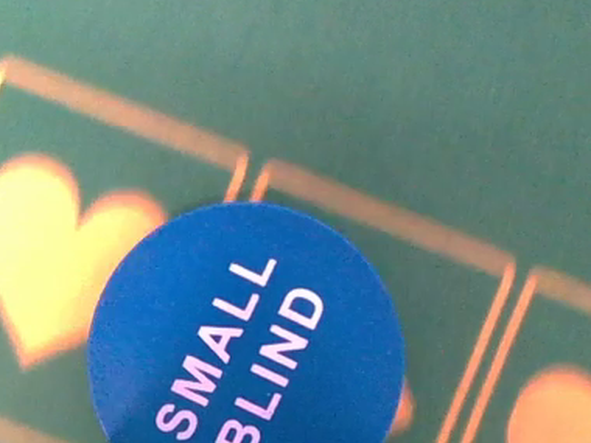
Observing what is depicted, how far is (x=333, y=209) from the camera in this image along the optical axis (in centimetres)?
9.6

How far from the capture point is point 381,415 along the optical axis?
87 millimetres

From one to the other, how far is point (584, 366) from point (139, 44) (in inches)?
3.39

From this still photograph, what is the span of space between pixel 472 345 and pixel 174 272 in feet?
0.16

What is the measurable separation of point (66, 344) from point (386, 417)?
5.0 cm

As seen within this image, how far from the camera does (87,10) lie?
3.78 inches

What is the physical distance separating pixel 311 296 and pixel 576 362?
44 mm

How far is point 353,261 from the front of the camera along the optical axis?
89mm

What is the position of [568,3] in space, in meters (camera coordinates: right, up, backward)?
(0.042, 0.034, -0.102)

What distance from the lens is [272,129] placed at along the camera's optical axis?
3.81 inches

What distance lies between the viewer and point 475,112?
0.10 meters

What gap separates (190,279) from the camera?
0.284ft

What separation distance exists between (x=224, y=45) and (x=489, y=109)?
0.139 feet

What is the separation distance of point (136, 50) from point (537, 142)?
64 millimetres

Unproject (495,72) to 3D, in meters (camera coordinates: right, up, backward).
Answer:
(0.031, 0.023, -0.100)

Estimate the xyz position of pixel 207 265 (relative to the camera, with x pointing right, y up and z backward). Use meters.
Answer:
(-0.013, -0.006, -0.087)

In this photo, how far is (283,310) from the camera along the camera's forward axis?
0.286 feet

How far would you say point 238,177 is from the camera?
0.10 meters
